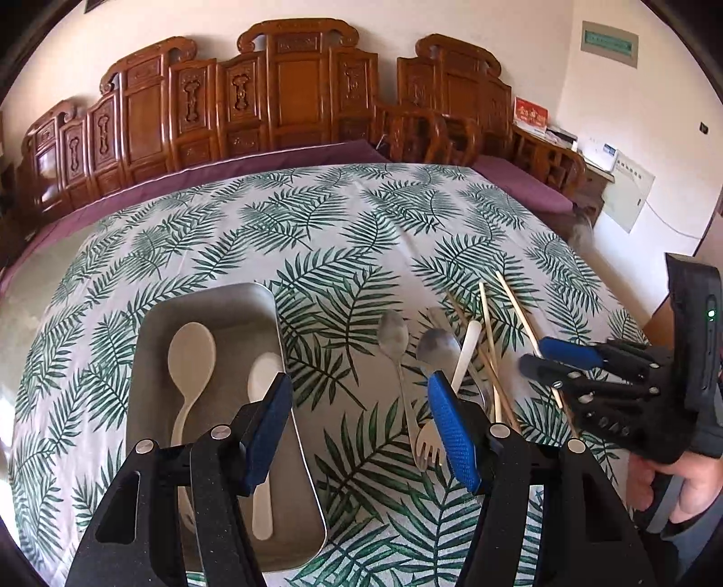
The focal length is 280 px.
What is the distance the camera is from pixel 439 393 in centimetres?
10.6

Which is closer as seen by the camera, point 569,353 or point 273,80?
point 569,353

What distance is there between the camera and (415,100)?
1.028 metres

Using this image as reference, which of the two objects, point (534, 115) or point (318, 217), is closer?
point (318, 217)

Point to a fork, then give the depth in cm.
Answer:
(427,445), 18.9 cm

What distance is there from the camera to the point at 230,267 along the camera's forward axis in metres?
0.311

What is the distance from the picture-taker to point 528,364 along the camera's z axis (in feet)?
0.569

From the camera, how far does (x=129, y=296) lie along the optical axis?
26.7 cm

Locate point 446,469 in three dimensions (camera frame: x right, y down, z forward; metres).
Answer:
(0.064, 0.121, 0.176)

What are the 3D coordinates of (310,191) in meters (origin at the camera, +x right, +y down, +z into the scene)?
(-0.091, -0.207, 0.461)

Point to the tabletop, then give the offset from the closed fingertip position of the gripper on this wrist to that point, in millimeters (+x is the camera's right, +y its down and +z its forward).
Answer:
(362, 217), offset (2, -170, 271)

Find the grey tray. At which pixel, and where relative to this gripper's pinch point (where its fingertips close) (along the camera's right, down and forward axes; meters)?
(289,456), offset (-0.051, 0.072, 0.043)

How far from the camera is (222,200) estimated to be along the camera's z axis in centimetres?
43.4

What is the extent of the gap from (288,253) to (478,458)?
31.5 cm

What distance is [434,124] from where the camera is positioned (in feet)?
2.071

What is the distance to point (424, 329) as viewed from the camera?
26.6 centimetres

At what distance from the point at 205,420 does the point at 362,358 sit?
5.68 inches

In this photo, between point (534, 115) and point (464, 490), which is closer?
point (464, 490)

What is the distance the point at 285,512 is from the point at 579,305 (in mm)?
427

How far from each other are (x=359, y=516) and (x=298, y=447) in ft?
0.221

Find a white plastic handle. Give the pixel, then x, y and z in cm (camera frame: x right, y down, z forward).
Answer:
(468, 348), at (9.7, 3.7, 23.7)
